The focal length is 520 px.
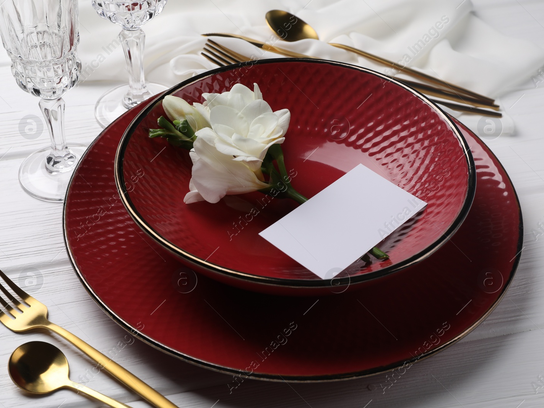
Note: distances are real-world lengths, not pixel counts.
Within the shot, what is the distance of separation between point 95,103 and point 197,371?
0.43 meters

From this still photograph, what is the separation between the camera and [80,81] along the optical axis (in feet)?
2.35

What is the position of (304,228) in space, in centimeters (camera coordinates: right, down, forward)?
(3, 2, 46)

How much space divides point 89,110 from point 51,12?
0.64ft

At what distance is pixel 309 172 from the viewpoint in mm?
551

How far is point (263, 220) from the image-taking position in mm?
493

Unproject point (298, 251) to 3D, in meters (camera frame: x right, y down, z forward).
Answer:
(0.02, 0.04, 0.44)

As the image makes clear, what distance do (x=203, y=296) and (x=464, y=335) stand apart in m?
0.20

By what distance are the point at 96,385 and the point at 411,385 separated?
0.79 ft

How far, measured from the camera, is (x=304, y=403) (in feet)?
1.29

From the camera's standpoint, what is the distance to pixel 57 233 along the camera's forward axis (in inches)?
20.6

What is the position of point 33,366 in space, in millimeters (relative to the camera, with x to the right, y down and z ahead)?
(-184, 126, 399)

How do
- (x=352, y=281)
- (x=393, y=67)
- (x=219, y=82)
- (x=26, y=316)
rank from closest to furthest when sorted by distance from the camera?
1. (x=352, y=281)
2. (x=26, y=316)
3. (x=219, y=82)
4. (x=393, y=67)

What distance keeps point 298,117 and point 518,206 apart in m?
0.24

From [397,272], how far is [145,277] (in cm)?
21

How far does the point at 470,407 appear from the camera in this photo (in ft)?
1.30

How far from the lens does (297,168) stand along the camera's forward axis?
0.55m

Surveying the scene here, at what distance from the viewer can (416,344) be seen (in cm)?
38

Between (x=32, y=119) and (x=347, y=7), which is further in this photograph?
(x=347, y=7)

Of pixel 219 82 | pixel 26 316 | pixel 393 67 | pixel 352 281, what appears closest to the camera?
pixel 352 281

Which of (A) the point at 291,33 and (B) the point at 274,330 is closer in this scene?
(B) the point at 274,330

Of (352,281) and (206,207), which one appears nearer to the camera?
(352,281)

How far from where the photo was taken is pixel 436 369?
415 millimetres
